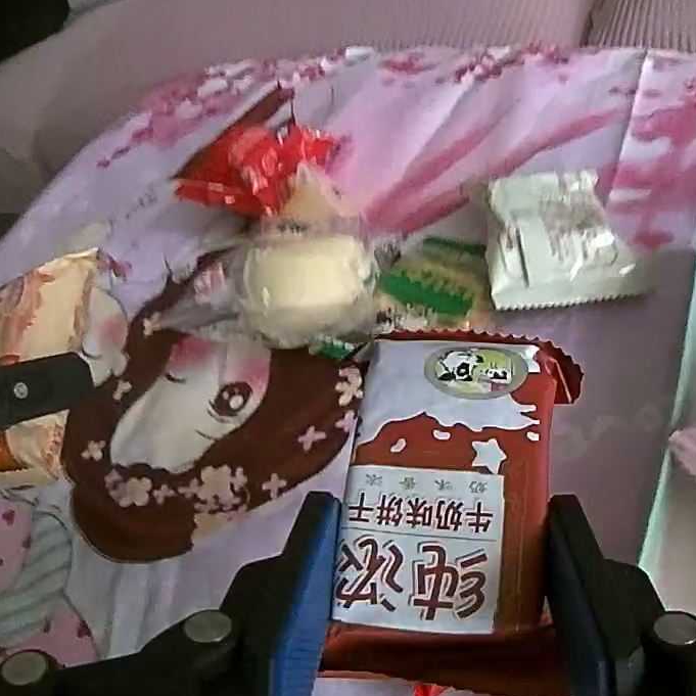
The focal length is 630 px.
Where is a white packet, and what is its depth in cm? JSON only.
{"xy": [555, 237], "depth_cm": 24.5}
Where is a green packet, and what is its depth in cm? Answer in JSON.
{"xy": [432, 283], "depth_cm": 25.7}
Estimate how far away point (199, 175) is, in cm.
31.9
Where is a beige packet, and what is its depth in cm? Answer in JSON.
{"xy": [44, 308], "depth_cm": 19.3}
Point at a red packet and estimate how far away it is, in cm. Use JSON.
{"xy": [260, 166], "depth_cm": 30.8}
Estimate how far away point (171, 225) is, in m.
0.357
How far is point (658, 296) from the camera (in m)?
0.244
